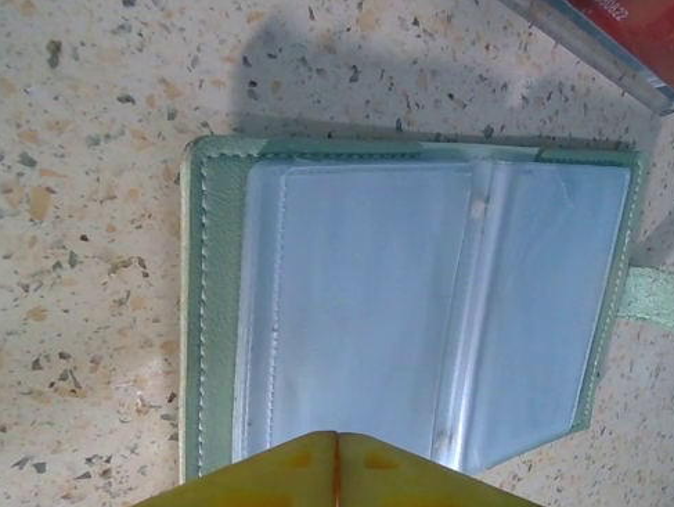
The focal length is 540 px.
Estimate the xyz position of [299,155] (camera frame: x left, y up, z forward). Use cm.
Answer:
(0.7, 1.9, 10.7)

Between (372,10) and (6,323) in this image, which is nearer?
(6,323)

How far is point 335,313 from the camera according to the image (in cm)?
11.9

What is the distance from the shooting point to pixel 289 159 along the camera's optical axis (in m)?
0.10

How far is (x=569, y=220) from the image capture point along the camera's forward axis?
6.27 inches

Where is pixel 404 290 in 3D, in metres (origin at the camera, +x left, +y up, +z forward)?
(-0.016, -0.009, 0.128)

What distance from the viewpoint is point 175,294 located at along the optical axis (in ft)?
0.35

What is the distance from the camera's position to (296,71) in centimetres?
11.0

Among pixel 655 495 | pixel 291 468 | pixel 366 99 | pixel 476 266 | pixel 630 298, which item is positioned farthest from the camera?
pixel 655 495

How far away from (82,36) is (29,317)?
0.05 metres

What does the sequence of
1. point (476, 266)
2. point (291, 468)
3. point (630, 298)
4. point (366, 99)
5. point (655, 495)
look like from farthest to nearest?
point (655, 495) > point (630, 298) > point (476, 266) > point (366, 99) > point (291, 468)

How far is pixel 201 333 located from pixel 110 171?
0.04 meters

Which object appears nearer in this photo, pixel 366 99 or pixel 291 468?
pixel 291 468

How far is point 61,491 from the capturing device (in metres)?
0.10

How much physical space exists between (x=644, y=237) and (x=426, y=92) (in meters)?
0.12

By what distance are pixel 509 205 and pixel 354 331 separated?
0.06 metres

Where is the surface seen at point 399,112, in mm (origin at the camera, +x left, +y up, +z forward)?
(-15, 33, 127)

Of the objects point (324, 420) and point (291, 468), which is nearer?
point (291, 468)

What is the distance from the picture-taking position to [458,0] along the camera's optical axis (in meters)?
0.13

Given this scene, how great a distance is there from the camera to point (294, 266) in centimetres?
11.0

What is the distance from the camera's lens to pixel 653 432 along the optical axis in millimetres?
257

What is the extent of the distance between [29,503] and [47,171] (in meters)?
0.06
